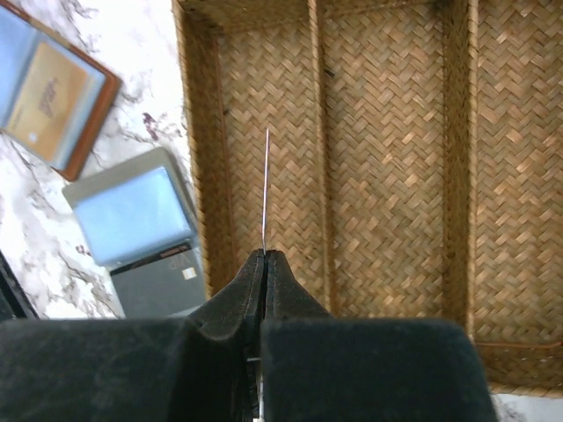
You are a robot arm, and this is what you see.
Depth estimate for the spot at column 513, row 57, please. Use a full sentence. The camera is separated from the spot at column 513, row 57 by 22.8 cm.
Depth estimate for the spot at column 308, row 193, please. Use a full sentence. The camera is separated from the spot at column 308, row 193 by 26.8 cm.
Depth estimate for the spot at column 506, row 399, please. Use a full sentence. The camera is separated from the spot at column 506, row 399 by 26.4 cm.
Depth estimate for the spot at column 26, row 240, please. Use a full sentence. The camera is separated from the spot at column 26, row 240 by 33.1 cm.
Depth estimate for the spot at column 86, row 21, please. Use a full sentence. The camera is separated from the spot at column 86, row 21 by 28.6 cm.
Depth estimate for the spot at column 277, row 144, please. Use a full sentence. The camera is separated from the spot at column 277, row 144 by 26.8 cm.
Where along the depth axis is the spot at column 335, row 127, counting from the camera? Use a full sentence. From the viewpoint of this photo, the spot at column 335, row 127 is 25.7 cm away.
